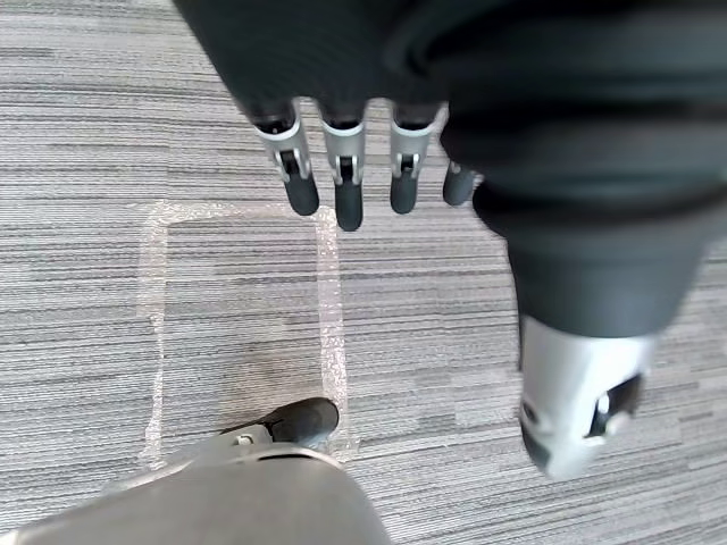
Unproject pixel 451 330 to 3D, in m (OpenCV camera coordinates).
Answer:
(0.134, 0.087, 0.610)

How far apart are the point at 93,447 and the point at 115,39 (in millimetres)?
651

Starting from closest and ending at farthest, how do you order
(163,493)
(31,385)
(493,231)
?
(493,231) → (163,493) → (31,385)

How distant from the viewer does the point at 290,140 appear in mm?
129

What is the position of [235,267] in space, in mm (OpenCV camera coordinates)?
(-224, -23, 553)

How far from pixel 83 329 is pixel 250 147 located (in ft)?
1.241

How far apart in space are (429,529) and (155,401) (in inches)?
17.91

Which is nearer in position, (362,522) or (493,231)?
(493,231)

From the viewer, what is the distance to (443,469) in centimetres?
55.9

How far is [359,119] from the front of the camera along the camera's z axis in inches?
5.22

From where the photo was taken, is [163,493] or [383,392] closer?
[163,493]

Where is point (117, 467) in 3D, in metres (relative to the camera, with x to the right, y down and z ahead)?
(-0.354, 0.254, 0.472)

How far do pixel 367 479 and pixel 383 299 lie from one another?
282mm

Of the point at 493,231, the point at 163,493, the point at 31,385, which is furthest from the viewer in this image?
the point at 31,385

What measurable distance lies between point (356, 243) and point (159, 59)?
46.1cm

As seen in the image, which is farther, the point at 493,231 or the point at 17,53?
the point at 17,53

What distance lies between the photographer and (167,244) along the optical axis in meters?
0.539

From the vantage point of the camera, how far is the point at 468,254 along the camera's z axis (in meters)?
0.650

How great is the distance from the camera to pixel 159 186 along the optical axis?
0.553 meters

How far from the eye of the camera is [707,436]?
0.687 m

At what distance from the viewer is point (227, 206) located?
0.570 metres

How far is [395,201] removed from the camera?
19.1cm

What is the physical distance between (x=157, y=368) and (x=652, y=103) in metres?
0.598
